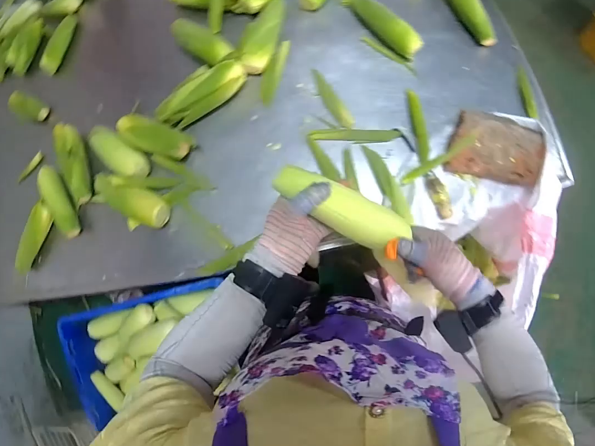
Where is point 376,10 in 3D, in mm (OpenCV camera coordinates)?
(172, -450, 605)

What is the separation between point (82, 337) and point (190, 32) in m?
0.89

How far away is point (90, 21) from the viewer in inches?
34.21

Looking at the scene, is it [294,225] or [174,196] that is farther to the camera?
[174,196]

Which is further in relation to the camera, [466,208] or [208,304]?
[466,208]

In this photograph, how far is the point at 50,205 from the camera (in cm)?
67.2

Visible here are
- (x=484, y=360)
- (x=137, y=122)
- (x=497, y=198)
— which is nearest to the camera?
(x=484, y=360)

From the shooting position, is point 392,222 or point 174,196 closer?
point 392,222

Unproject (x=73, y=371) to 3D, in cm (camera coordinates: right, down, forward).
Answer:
(-66.0, 45.8, 77.6)

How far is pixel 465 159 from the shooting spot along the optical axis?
0.57 meters

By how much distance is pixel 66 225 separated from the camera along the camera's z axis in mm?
683

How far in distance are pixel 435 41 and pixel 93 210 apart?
0.90m

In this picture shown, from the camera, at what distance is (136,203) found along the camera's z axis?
2.012 ft

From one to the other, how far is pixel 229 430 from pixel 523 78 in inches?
33.62

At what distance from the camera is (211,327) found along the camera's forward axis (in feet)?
1.30

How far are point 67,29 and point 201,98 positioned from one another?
61.8 centimetres

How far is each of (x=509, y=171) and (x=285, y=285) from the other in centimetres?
47.8

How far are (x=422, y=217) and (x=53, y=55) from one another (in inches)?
42.38

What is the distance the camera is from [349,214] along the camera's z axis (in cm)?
42.7

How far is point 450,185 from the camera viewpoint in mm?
600

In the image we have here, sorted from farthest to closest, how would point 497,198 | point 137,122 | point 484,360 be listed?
1. point 137,122
2. point 497,198
3. point 484,360

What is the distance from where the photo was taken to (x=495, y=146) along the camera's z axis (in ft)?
1.82

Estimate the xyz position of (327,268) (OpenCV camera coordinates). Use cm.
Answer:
(11.8, 18.3, 134.6)
